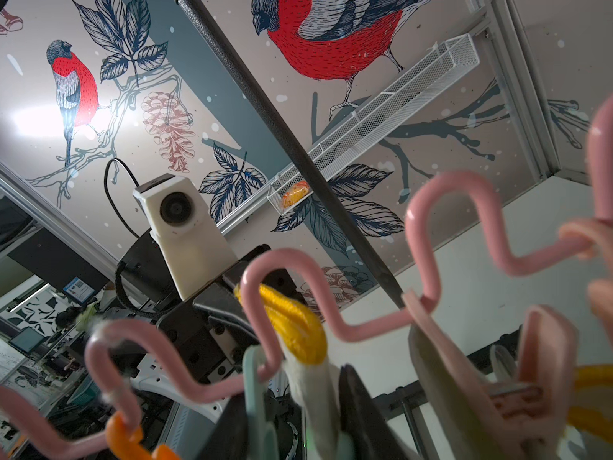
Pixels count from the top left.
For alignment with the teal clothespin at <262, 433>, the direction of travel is left.
